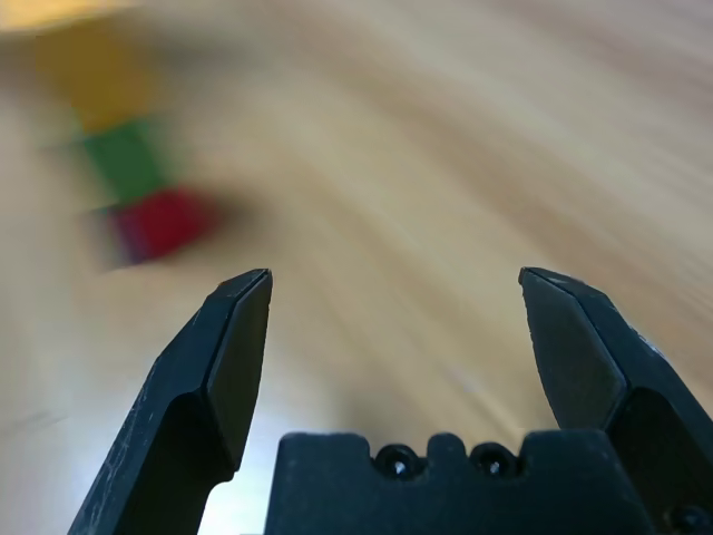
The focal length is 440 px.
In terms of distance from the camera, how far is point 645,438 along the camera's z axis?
7.5 cm

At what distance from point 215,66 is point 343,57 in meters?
0.10

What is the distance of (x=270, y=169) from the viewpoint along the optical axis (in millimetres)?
271

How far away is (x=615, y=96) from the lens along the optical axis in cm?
30.4

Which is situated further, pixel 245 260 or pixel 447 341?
pixel 245 260

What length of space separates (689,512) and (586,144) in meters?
0.26

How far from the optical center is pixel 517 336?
20.0cm

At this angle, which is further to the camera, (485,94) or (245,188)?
(485,94)

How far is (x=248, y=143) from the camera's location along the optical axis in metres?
0.29

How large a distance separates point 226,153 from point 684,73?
333 millimetres

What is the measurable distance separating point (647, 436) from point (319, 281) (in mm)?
163

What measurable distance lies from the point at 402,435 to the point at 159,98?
28.7 cm

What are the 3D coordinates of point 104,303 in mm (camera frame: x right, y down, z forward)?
(-123, 18, 216)

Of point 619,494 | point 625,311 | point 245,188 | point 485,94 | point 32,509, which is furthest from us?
point 485,94

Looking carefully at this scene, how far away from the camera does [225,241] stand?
0.782 feet

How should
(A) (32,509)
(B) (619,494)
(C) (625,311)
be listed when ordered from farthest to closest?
(C) (625,311) > (A) (32,509) > (B) (619,494)

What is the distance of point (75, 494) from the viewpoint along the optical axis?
16.6 centimetres

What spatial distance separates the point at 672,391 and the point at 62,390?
0.714 ft

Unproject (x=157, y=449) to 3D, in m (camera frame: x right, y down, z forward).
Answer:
(-0.032, 0.030, 0.072)

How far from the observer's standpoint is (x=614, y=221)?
0.780ft

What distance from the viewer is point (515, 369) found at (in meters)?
0.19

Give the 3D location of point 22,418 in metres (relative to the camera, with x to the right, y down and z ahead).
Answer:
(-0.139, 0.064, 0.183)
